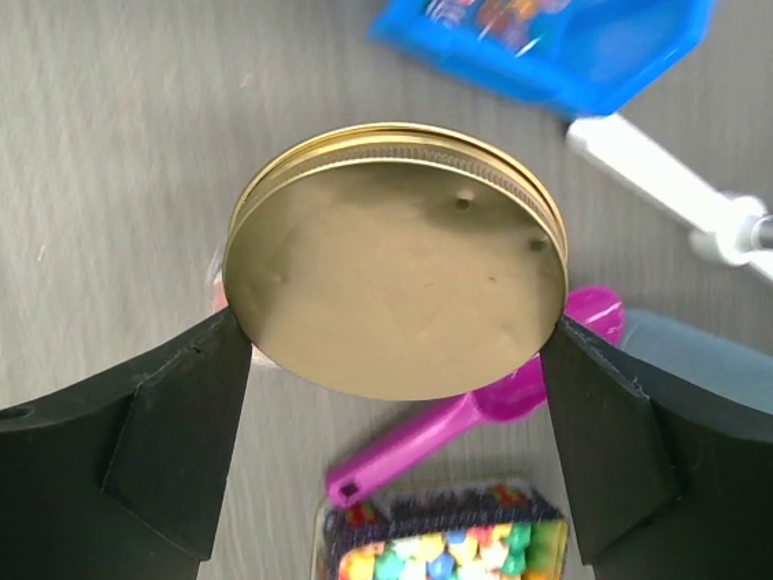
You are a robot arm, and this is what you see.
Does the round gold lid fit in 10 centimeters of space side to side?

yes

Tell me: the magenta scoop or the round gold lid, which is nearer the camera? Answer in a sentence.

Between the magenta scoop and the round gold lid, the one that comes first in depth is the round gold lid.

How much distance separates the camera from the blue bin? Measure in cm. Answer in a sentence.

Seen from the camera, the blue bin lies at a depth of 32.5 centimeters.

